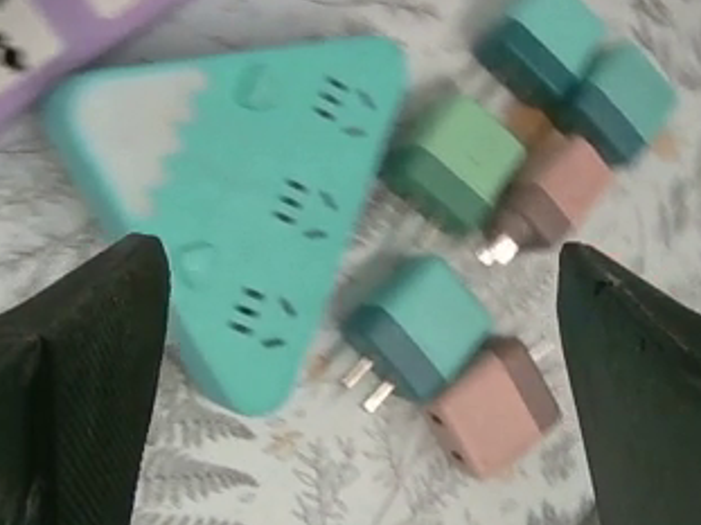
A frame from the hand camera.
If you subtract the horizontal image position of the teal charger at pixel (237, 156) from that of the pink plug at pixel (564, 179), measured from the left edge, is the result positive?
yes

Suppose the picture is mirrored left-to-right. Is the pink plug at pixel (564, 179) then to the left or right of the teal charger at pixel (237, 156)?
left

